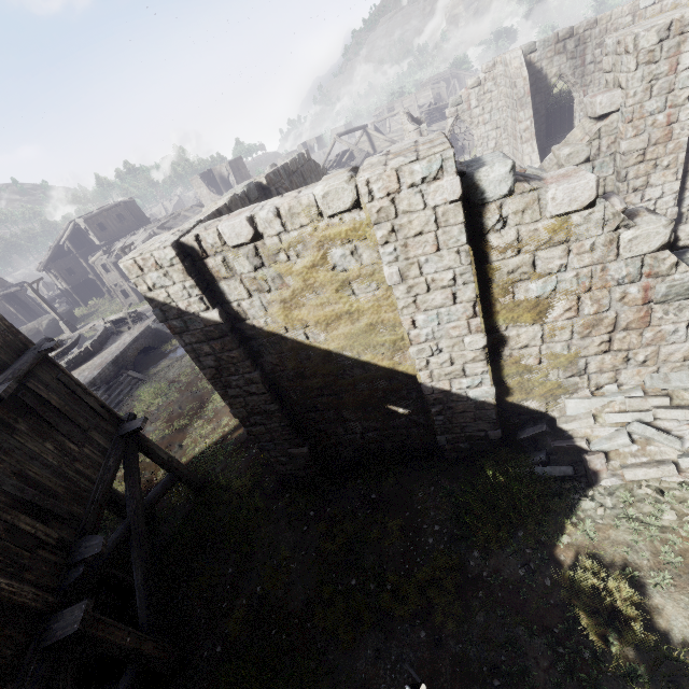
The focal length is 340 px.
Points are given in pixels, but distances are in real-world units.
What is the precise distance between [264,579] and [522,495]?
242 inches

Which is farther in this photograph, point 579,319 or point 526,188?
point 579,319

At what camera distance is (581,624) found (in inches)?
194

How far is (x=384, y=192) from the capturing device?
4824 millimetres

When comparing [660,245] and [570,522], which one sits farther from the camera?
[570,522]

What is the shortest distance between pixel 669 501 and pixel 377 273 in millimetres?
5920

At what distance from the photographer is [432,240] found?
515cm

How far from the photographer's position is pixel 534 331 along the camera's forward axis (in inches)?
245

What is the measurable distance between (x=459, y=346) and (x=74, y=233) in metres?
52.6

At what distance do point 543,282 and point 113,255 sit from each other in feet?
116

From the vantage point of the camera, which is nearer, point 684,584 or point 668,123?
point 684,584

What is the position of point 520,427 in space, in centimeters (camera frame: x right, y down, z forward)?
(398, 188, 778)

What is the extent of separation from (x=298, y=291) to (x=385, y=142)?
123ft

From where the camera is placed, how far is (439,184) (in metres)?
4.67

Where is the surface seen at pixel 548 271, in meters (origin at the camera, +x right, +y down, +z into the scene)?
(3.28, -1.17, 5.54)

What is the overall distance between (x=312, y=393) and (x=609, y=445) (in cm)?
587

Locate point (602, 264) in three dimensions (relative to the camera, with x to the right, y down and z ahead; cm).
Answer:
(401, -125, 536)

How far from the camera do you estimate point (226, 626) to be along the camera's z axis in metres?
7.76

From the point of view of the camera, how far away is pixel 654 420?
20.1 ft

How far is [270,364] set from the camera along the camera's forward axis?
25.2 ft

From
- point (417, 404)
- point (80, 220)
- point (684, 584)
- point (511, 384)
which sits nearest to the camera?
point (684, 584)

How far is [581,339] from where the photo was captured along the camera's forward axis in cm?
621

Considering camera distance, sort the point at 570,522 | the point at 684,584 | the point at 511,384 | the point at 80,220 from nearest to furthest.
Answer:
the point at 684,584 → the point at 570,522 → the point at 511,384 → the point at 80,220
